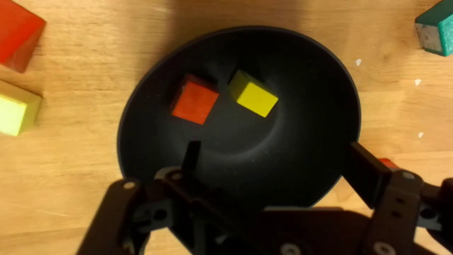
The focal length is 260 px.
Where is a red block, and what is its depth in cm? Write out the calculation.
Pixel: (196, 102)
Edges: (185, 119), (203, 84)
Span in the image = √((203 − 185)² + (119 − 84)²) = 39 px
True span ≈ 3.2 cm
Depth = focal length × true span ÷ span in the image = 260 × 3.2 ÷ 39 = 21.3 cm
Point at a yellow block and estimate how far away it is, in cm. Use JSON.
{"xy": [255, 98], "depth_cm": 19.3}
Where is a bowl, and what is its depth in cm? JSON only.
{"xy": [308, 106], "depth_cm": 21.7}
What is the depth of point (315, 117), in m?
0.21
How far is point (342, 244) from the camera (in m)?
0.08
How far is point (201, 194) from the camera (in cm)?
9.5
